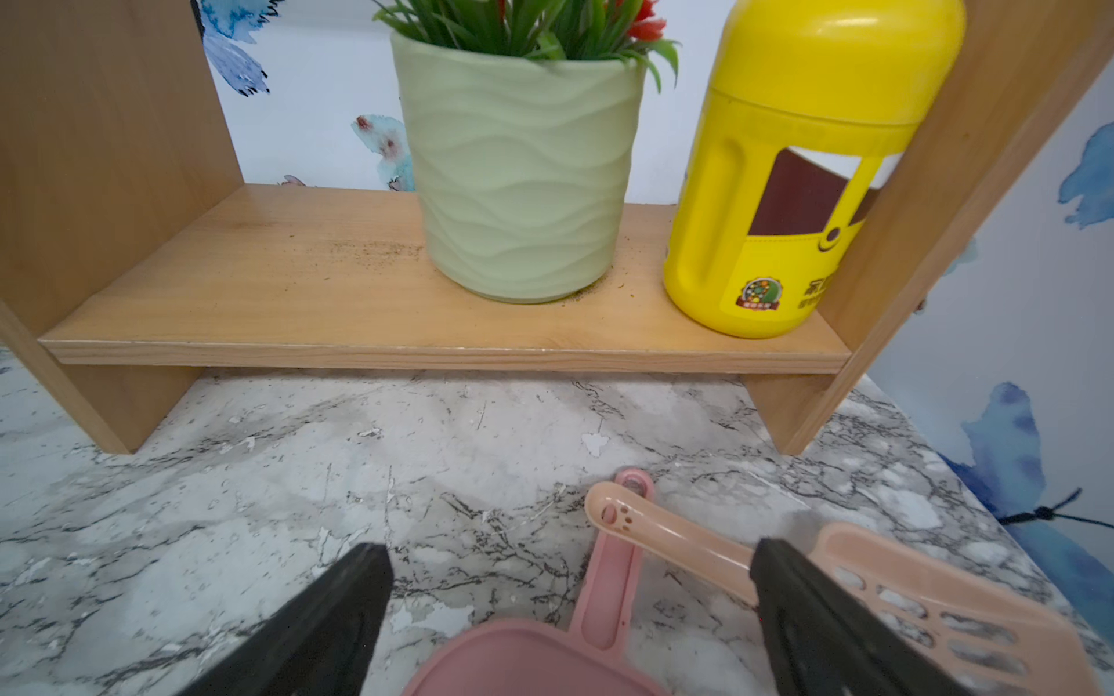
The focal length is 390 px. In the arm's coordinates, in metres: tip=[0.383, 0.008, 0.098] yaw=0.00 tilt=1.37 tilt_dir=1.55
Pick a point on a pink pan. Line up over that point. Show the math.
Pink pan: pixel (531, 656)
Going straight down, the gripper lands at: (543, 673)
Error right in the picture ~ -0.005 m
Error up in the picture ~ 0.005 m
Picture right, in the arm's axes = (cos(yaw), sin(yaw)) = (cos(0.00), sin(0.00)) = (1.000, 0.000)
Picture up, in the arm's axes = (-sin(yaw), cos(yaw)) = (0.000, 1.000)
Move = error right * picture right + error up * picture up = -0.005 * (1.000, 0.000) + 0.005 * (0.000, 1.000) = (-0.005, 0.005) m
Goal = tip + move = (0.383, 0.008) + (-0.005, 0.005) = (0.378, 0.013) m
Distance to move = sqrt((-0.005)**2 + 0.005**2) = 0.007 m
Already lined up (within 0.02 m)? 0.007 < 0.02, so yes
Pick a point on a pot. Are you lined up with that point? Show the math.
Pot: pixel (520, 181)
Going straight down, the gripper lands at: (543, 673)
Error right in the picture ~ -0.021 m
Error up in the picture ~ 0.108 m
Picture right, in the arm's axes = (cos(yaw), sin(yaw)) = (cos(0.00), sin(0.00)) = (1.000, 0.000)
Picture up, in the arm's axes = (-sin(yaw), cos(yaw)) = (0.000, 1.000)
Move = error right * picture right + error up * picture up = -0.021 * (1.000, 0.000) + 0.108 * (0.000, 1.000) = (-0.021, 0.108) m
Goal = tip + move = (0.383, 0.008) + (-0.021, 0.108) = (0.362, 0.116) m
Distance to move = sqrt((-0.021)**2 + 0.108**2) = 0.110 m
Lined up (within 0.02 m)? 0.110 >= 0.02, so no
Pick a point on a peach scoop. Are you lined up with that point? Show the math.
Peach scoop: pixel (903, 579)
Going straight down, the gripper lands at: (543, 673)
Error right in the picture ~ 0.153 m
Error up in the picture ~ 0.032 m
Picture right, in the arm's axes = (cos(yaw), sin(yaw)) = (cos(0.00), sin(0.00)) = (1.000, 0.000)
Picture up, in the arm's axes = (-sin(yaw), cos(yaw)) = (0.000, 1.000)
Move = error right * picture right + error up * picture up = 0.153 * (1.000, 0.000) + 0.032 * (0.000, 1.000) = (0.153, 0.032) m
Goal = tip + move = (0.383, 0.008) + (0.153, 0.032) = (0.536, 0.040) m
Distance to move = sqrt(0.153**2 + 0.032**2) = 0.156 m
Lined up (within 0.02 m)? 0.156 >= 0.02, so no
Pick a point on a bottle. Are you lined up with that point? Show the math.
Bottle: pixel (785, 210)
Going straight down, the gripper lands at: (543, 673)
Error right in the picture ~ 0.076 m
Error up in the picture ~ 0.098 m
Picture right, in the arm's axes = (cos(yaw), sin(yaw)) = (cos(0.00), sin(0.00)) = (1.000, 0.000)
Picture up, in the arm's axes = (-sin(yaw), cos(yaw)) = (0.000, 1.000)
Move = error right * picture right + error up * picture up = 0.076 * (1.000, 0.000) + 0.098 * (0.000, 1.000) = (0.076, 0.098) m
Goal = tip + move = (0.383, 0.008) + (0.076, 0.098) = (0.459, 0.106) m
Distance to move = sqrt(0.076**2 + 0.098**2) = 0.124 m
Lined up (within 0.02 m)? 0.124 >= 0.02, so no
